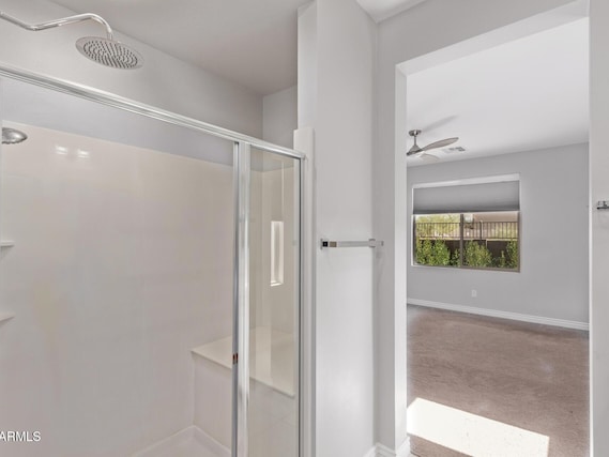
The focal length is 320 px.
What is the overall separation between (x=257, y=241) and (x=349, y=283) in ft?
2.11

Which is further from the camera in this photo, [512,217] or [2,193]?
[512,217]

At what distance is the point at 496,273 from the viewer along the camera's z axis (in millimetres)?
5331

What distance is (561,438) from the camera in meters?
2.14

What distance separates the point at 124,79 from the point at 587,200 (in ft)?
18.7

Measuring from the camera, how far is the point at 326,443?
5.23 ft

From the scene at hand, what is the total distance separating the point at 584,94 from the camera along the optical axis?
2.95 m

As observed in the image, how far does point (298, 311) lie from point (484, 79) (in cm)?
257

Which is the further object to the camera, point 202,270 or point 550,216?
point 550,216

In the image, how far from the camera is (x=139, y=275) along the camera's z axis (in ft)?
5.83

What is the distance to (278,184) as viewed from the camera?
151cm

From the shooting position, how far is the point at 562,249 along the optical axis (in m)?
4.68

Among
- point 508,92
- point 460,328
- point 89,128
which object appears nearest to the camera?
point 89,128

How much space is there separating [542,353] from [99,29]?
5134mm

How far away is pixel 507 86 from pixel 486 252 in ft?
11.6

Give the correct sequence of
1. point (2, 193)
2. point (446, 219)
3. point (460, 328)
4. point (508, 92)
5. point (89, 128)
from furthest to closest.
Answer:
point (446, 219) → point (460, 328) → point (508, 92) → point (89, 128) → point (2, 193)

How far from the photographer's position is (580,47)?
7.26ft

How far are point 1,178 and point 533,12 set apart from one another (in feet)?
7.79

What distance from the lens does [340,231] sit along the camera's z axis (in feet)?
5.66

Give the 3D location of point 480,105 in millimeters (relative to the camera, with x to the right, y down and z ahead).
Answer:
(1794, -1257, 3236)

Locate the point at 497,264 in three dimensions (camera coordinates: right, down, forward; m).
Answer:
(3.32, 0.63, 5.46)

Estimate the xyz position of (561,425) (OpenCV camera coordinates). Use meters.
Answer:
(1.86, 1.42, 2.29)

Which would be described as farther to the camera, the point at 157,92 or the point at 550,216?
the point at 550,216
